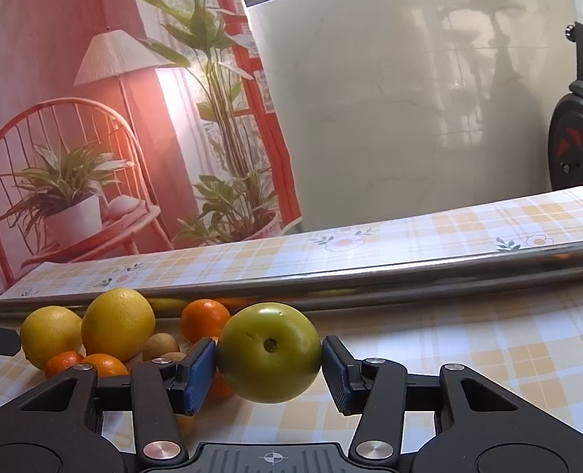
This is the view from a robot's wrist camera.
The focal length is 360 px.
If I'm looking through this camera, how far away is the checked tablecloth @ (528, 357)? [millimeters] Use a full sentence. The checked tablecloth @ (528, 357) has a depth from the camera of 163 millimeters.
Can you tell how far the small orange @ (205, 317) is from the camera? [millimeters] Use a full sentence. Measured from the camera, the small orange @ (205, 317) is 236 millimeters away.
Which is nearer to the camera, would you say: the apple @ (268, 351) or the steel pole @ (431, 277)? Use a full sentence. Between the apple @ (268, 351) and the steel pole @ (431, 277), the lens is nearest to the apple.
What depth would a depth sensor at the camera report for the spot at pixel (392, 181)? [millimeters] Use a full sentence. From where the picture was taken, the spot at pixel (392, 181) is about 1299 millimeters away.
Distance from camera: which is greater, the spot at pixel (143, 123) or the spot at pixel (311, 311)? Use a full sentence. Measured from the camera, the farther of the spot at pixel (143, 123) and the spot at pixel (311, 311) is the spot at pixel (143, 123).
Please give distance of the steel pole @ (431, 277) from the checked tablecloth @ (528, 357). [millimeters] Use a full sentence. A string stretched from the steel pole @ (431, 277) to the checked tablecloth @ (528, 357) would measure 83 millimeters.
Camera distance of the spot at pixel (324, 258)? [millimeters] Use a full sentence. The spot at pixel (324, 258) lies at roughly 334 millimeters from the camera.
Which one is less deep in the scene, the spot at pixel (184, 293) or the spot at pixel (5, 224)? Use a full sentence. Of the two, the spot at pixel (184, 293) and the spot at pixel (5, 224), the one nearest the camera is the spot at pixel (184, 293).
